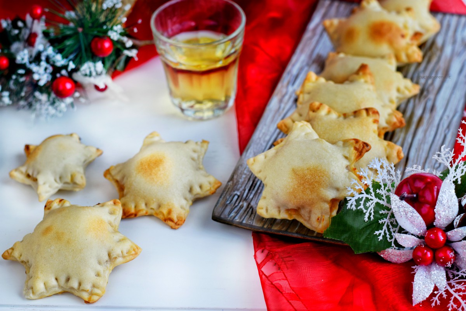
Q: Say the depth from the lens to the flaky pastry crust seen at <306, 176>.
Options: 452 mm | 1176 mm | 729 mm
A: 452 mm
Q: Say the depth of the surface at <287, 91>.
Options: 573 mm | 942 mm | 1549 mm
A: 573 mm
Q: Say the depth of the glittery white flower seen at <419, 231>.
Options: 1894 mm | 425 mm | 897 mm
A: 425 mm
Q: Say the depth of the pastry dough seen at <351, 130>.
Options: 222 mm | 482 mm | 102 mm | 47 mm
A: 482 mm
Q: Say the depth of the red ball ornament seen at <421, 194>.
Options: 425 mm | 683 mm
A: 425 mm
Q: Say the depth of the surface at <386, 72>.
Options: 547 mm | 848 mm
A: 547 mm
